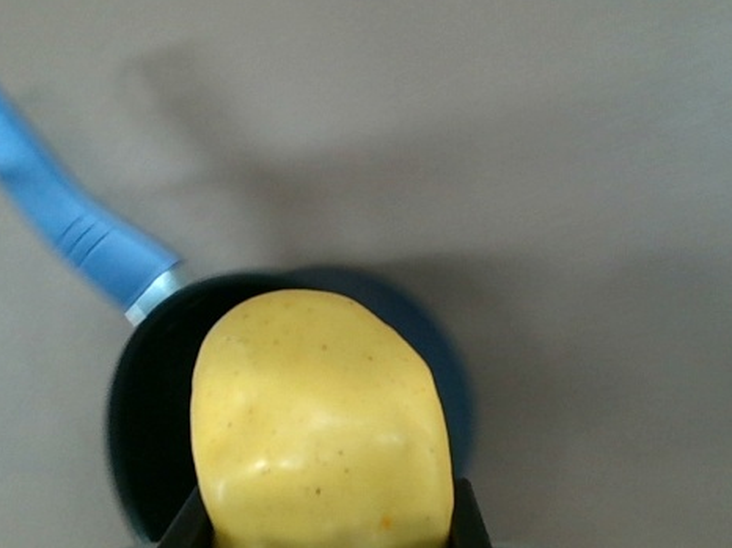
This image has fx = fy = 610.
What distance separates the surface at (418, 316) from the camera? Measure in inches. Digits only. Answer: 12.2
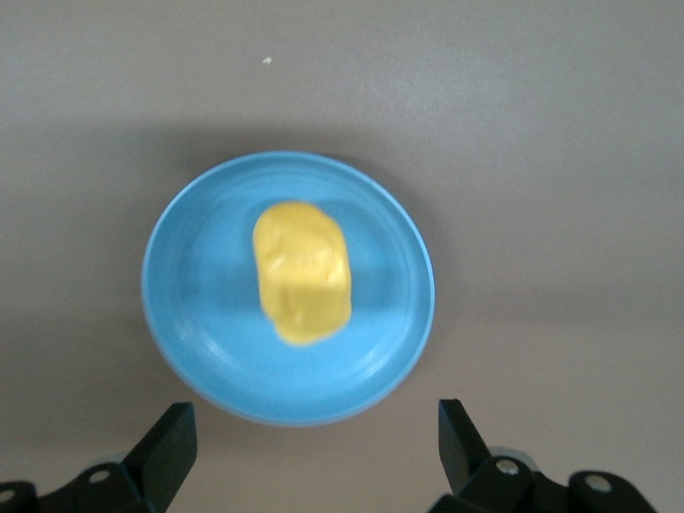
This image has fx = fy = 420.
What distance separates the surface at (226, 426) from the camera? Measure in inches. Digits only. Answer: 13.5
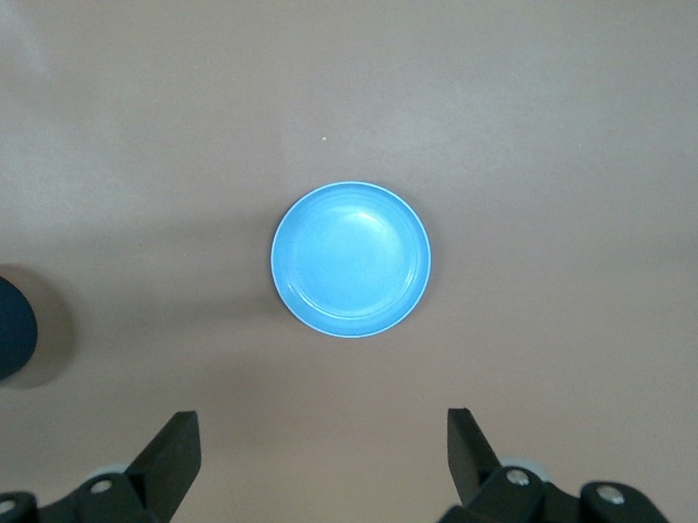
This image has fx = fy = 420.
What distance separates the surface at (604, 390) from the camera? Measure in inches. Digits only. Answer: 22.7
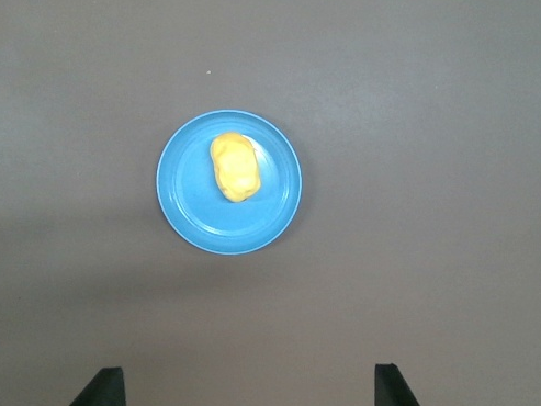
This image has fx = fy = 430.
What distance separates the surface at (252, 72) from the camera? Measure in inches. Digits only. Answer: 23.1
